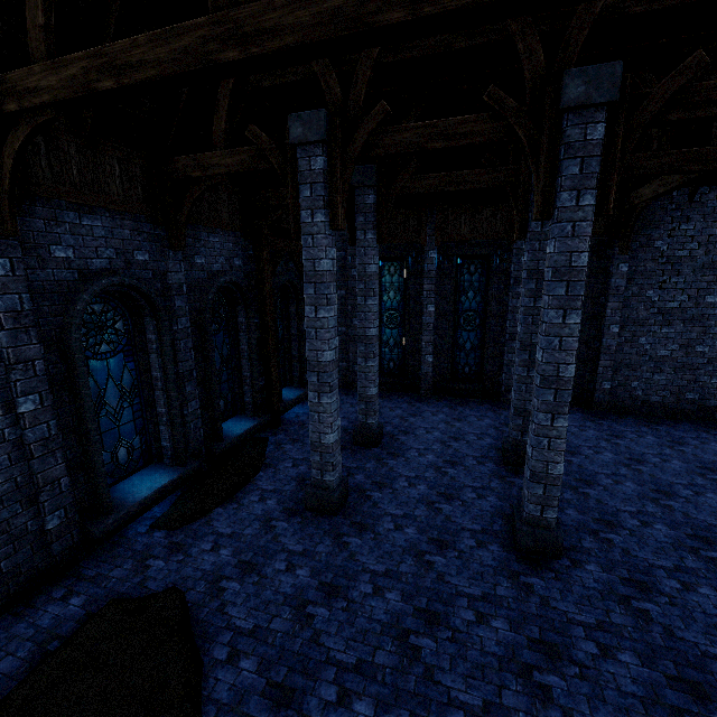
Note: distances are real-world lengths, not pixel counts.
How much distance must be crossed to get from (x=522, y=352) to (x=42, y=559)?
981 centimetres

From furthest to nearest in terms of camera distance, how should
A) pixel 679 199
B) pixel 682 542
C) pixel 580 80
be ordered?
pixel 679 199 > pixel 682 542 > pixel 580 80

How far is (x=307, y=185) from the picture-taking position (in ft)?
19.8

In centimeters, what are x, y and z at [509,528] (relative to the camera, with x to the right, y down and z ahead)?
(287, 323, 682)

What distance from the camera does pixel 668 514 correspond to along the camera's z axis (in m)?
7.14

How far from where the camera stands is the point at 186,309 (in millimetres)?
8023

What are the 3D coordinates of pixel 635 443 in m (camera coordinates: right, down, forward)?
(7.87, 2.40, 10.18)

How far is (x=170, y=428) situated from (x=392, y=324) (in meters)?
9.22

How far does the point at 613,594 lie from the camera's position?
539 centimetres

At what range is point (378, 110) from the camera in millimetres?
5605

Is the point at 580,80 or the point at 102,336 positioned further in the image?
the point at 102,336

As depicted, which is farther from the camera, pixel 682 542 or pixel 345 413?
pixel 345 413

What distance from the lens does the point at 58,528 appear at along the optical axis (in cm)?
575

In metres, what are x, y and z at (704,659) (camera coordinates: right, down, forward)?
(4.30, 3.75, 4.46)

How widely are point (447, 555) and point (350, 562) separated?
1684mm

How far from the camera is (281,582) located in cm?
568

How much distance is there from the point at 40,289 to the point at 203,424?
4.45 meters

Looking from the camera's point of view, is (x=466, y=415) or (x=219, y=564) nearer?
(x=219, y=564)

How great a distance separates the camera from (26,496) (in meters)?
5.36

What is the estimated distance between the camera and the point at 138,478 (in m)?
7.40

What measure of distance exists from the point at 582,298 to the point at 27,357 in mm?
8115

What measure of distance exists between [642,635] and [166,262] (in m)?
10.0

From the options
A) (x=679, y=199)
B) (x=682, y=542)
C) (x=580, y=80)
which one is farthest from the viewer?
(x=679, y=199)
